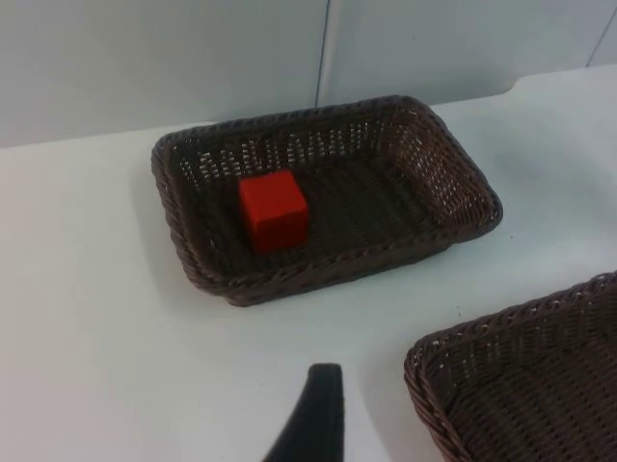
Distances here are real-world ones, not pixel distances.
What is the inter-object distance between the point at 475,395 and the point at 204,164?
0.324 m

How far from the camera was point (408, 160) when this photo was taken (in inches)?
24.79

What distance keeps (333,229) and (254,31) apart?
22.3 cm

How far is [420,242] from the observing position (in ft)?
1.657

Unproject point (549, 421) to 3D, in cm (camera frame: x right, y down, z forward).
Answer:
(18.8, 14.2, 47.3)

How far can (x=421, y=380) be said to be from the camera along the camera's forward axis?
42.6 cm

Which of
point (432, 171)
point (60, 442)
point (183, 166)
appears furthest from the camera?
point (432, 171)

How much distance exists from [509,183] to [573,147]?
11.5 centimetres

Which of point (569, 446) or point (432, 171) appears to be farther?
point (432, 171)

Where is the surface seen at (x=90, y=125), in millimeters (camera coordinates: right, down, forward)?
(-237, -124, 635)

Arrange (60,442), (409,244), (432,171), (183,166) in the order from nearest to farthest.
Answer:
(60,442), (409,244), (183,166), (432,171)

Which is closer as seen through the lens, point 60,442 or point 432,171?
point 60,442

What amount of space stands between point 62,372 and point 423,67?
52.6 cm

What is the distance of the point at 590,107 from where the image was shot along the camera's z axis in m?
0.771

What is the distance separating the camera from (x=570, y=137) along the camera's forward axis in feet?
2.386

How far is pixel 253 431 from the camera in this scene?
1.501 ft

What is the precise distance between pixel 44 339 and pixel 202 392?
139 millimetres

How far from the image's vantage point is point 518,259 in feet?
1.948

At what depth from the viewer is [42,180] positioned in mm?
600

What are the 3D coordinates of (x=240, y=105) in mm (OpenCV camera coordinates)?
(-82, -157, 680)

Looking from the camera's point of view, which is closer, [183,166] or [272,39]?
[183,166]

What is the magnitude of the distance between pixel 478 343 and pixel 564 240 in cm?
21.7

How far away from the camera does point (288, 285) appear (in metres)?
0.475
